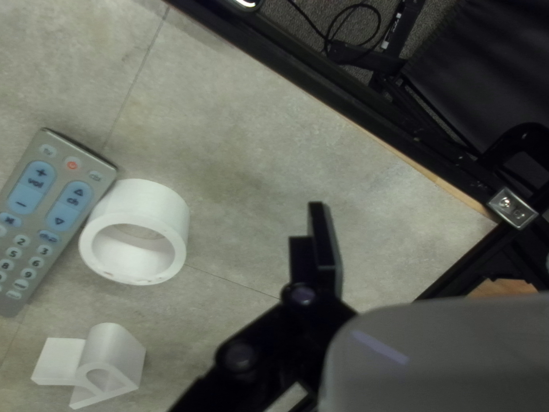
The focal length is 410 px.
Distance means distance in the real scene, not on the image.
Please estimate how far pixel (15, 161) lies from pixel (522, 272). Best guess: 14.6 inches.
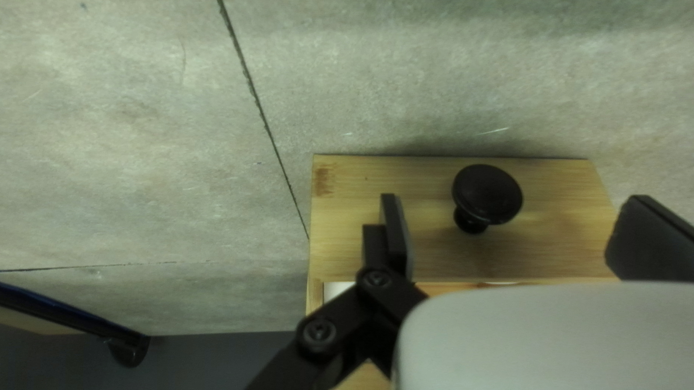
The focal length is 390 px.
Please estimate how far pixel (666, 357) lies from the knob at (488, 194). Best guess: 4.1 inches.
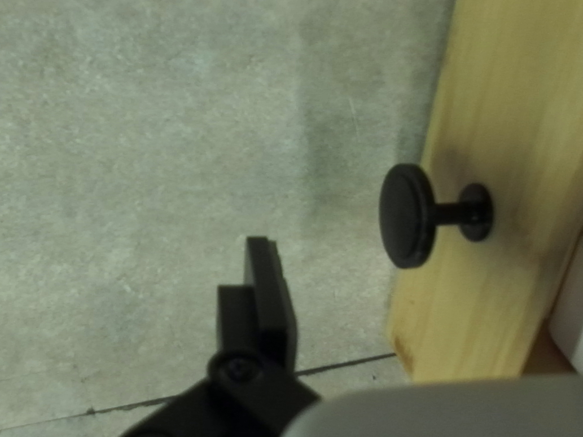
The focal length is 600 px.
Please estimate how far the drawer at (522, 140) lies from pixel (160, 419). Best guess: 4.6 inches.
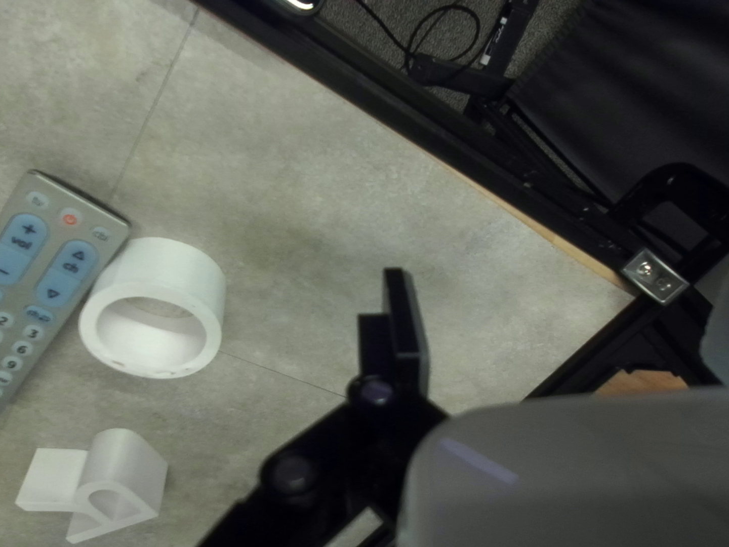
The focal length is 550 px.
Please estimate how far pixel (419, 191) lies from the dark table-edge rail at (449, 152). Best guess: 1.0 inches.
